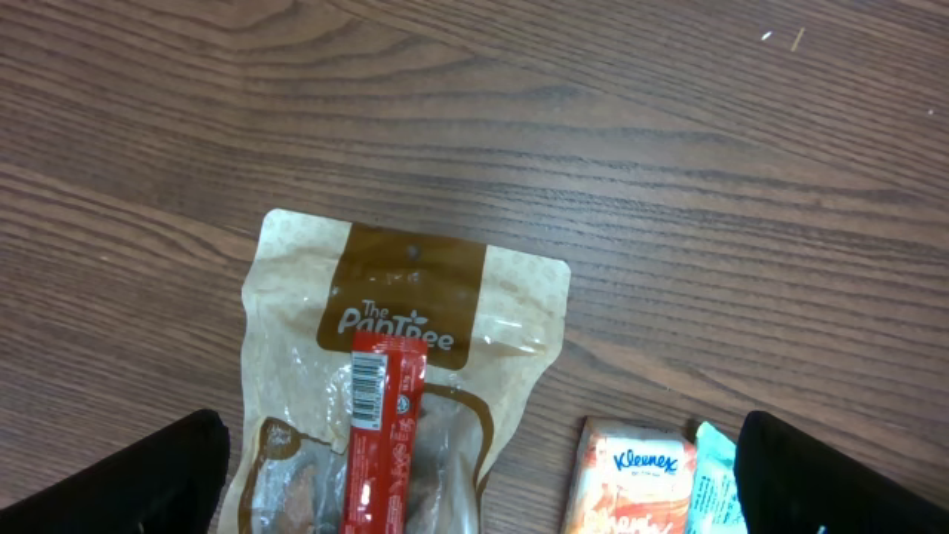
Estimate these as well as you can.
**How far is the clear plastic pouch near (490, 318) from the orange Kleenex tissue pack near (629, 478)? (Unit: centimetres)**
approximately 9.9 cm

